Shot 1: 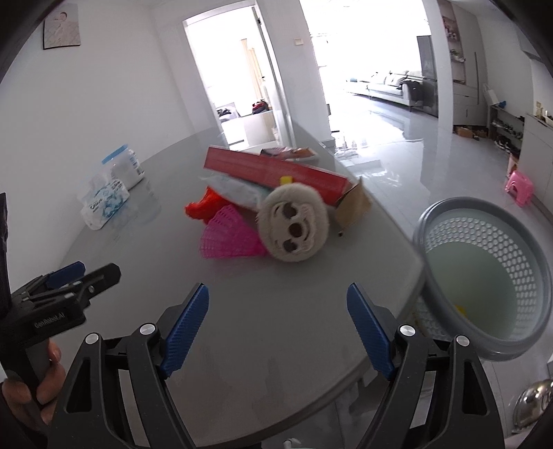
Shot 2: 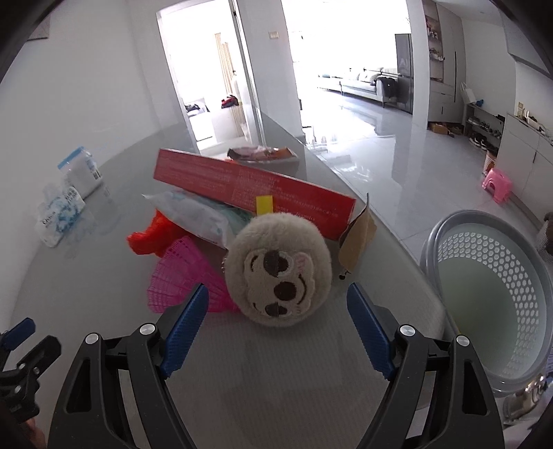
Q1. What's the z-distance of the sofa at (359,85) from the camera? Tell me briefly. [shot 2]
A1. Approximately 143.7 inches.

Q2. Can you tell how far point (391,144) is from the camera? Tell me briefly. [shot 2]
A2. Approximately 81.5 inches.

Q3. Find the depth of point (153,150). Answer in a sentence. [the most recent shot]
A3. The depth is 23.8 inches.

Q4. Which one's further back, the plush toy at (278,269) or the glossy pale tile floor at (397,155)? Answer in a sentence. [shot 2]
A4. The glossy pale tile floor is deeper.

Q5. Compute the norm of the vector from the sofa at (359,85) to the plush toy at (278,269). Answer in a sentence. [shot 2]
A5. It comes to 207.0 inches.

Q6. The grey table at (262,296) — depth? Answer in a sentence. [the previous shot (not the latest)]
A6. It's about 7.9 inches away.

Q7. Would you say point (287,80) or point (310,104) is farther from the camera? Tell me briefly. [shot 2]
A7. Point (310,104), by depth.

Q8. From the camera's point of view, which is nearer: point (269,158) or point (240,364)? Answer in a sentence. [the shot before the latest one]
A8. That's point (240,364).

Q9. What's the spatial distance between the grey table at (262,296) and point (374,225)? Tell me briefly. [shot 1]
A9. Looks like 5.9 inches.

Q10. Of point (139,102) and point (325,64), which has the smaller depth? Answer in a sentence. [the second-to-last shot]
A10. The closer one is point (139,102).

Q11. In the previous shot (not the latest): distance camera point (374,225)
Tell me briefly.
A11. 9.2 inches or so.

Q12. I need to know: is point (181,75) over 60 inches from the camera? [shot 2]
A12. Yes.

